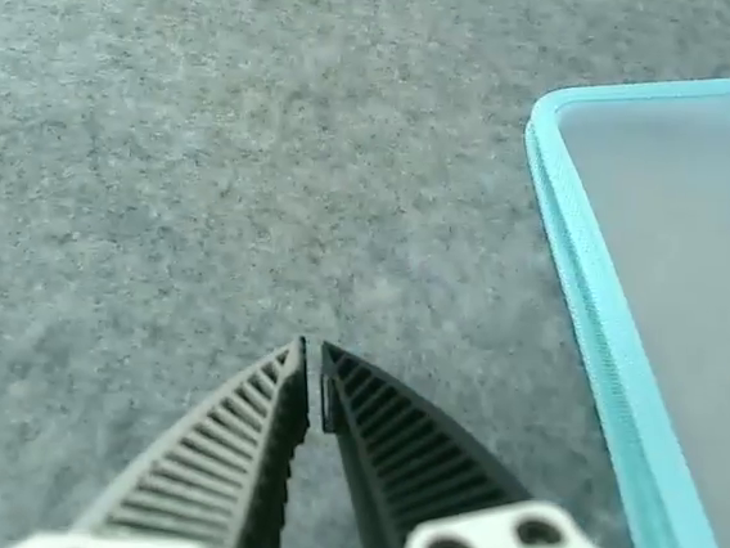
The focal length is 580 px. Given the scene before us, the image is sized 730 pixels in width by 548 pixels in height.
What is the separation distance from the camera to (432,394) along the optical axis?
185 mm

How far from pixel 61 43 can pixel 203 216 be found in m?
0.114

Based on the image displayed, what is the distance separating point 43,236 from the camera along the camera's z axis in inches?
8.04

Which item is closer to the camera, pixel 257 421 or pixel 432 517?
pixel 432 517

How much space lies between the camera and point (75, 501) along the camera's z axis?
16.3 centimetres

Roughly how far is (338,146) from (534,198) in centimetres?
8.0

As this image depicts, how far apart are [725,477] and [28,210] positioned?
24.7 centimetres

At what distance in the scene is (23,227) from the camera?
0.675 feet

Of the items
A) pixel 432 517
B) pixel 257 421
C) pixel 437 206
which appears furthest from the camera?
pixel 437 206

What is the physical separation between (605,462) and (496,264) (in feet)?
0.243

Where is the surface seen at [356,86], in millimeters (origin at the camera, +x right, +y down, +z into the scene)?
(-4, -81, 252)

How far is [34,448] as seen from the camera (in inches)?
6.66

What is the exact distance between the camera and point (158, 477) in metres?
0.089

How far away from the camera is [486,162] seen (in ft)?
0.770

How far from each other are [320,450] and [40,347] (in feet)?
0.307

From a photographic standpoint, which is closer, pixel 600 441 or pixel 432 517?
pixel 432 517

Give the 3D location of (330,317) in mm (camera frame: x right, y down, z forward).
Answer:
(-12, 15, 196)

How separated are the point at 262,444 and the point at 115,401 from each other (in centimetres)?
9.9

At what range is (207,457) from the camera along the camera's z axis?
3.74 inches

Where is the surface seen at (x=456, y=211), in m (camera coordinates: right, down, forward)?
(0.035, -0.024, 0.221)

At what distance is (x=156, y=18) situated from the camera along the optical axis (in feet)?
0.871

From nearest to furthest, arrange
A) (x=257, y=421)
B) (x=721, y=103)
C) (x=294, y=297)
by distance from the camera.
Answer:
1. (x=257, y=421)
2. (x=294, y=297)
3. (x=721, y=103)

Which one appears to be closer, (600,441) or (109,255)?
(600,441)
